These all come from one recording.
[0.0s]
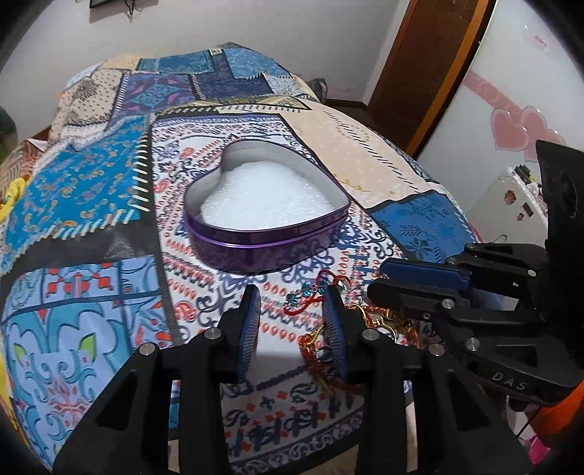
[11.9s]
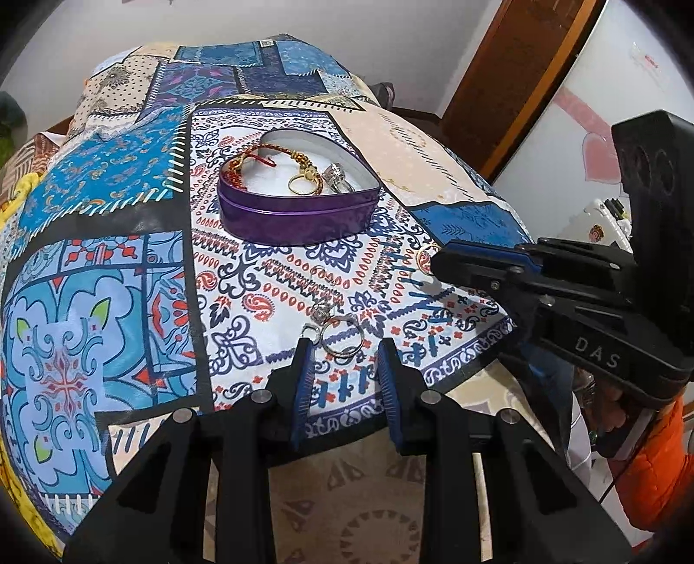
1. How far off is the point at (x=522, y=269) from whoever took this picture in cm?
I'd say 10.5 cm.
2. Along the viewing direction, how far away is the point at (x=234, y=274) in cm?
It's 14.0 cm away.
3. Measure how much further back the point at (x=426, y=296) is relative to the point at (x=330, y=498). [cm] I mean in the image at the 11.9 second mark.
It's 7.9 cm farther away.
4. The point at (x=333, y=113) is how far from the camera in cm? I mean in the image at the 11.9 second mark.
30.3 cm, roughly.
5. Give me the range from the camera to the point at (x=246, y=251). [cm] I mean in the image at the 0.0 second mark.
11.6 cm, roughly.
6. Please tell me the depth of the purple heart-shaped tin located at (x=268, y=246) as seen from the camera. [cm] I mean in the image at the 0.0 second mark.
I'd say 11.7 cm.
